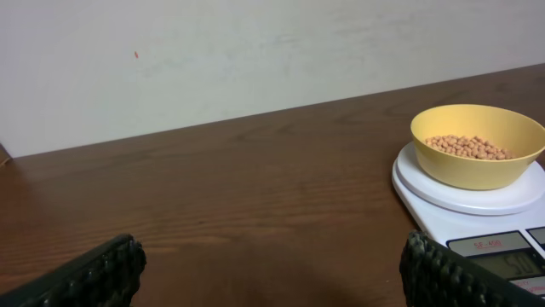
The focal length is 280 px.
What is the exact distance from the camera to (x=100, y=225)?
364mm

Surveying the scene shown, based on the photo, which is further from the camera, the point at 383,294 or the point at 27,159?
the point at 27,159

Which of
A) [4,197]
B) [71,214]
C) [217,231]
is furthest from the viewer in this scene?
[4,197]

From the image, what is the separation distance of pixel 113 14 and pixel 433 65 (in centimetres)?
64.5

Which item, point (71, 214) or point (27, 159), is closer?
point (71, 214)

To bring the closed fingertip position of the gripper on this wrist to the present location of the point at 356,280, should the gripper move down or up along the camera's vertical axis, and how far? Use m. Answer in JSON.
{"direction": "down", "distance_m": 0.082}

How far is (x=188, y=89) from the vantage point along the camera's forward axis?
0.568 meters

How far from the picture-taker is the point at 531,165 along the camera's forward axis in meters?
0.291

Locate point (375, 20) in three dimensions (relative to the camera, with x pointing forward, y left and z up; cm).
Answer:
(54.1, -19.8, 26.2)

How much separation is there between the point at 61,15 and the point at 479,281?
2.148ft

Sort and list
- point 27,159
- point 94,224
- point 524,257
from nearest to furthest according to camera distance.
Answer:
point 524,257 → point 94,224 → point 27,159

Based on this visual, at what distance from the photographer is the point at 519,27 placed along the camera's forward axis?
57.9cm

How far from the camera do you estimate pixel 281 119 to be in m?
0.561

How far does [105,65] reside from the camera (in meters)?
0.528

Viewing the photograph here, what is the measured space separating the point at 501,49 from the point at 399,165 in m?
0.506

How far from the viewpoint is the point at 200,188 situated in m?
0.402

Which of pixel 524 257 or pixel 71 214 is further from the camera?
pixel 71 214

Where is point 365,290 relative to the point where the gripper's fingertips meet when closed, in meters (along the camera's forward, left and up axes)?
(0.148, -0.082, -0.087)

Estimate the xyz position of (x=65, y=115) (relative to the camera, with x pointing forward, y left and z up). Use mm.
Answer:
(569, 435, 80)

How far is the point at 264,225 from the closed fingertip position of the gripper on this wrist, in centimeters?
23.5

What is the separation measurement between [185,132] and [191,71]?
124 mm

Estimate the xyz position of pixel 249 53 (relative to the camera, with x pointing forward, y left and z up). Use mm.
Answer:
(545, 50, 198)

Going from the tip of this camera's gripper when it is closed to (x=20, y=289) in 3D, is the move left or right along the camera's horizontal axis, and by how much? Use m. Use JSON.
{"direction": "left", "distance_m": 0.052}

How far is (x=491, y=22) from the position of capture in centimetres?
56.8

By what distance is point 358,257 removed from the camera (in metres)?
0.272

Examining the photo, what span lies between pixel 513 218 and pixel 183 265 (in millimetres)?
329

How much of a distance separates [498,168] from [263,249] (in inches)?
9.26
